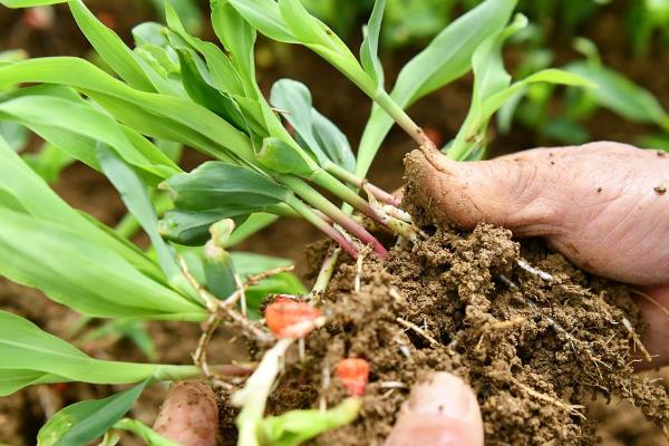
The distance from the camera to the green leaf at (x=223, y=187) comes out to 40.4 cm.
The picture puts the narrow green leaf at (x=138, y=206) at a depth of 37.5 cm.
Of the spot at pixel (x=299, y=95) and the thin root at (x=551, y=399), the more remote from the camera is the spot at pixel (x=299, y=95).
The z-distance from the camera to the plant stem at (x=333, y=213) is 42.8 cm.
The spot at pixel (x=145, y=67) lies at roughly 42.0 cm from the camera.
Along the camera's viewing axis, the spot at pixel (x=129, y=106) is 41.1 cm out.
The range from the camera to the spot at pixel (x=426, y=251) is 41.7 cm.
